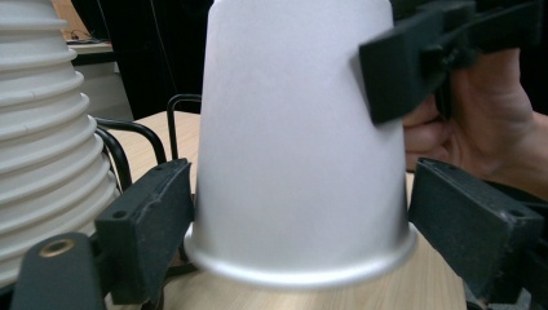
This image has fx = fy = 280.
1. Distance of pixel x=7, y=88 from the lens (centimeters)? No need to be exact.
10 cm or so.
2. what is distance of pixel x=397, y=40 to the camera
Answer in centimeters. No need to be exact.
I'd estimate 7 cm.
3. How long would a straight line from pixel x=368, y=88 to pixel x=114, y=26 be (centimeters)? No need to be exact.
Best guess: 201 cm.
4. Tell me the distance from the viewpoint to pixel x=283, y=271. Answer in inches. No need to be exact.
About 3 in from the camera.
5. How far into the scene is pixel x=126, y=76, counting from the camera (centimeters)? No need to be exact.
Roughly 179 cm from the viewpoint.
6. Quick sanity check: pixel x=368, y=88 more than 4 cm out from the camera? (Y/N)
Y
